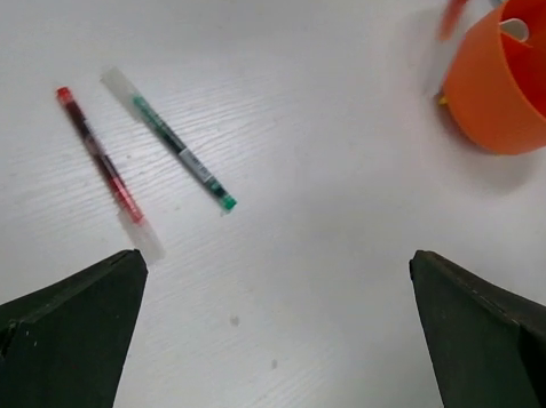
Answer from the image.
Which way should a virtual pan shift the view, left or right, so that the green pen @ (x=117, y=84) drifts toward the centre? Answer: Left.
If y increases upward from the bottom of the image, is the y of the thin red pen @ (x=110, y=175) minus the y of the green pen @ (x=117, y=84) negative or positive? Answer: Negative.
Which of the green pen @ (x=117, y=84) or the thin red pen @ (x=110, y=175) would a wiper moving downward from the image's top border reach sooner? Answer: The green pen.
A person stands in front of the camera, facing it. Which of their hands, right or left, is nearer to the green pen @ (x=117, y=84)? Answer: Right.
